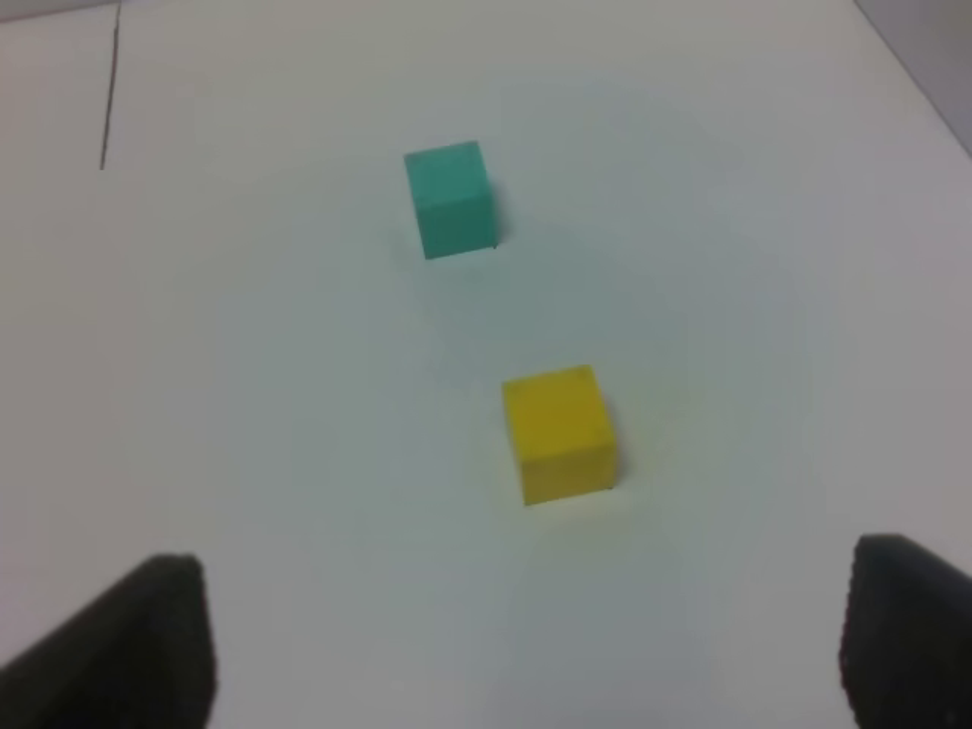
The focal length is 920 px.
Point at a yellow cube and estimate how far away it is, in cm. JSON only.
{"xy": [562, 435], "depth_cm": 37.1}
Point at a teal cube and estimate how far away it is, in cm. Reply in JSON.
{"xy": [450, 199], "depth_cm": 46.0}
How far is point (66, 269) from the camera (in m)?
0.50
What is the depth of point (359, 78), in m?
0.60
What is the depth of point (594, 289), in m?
0.47
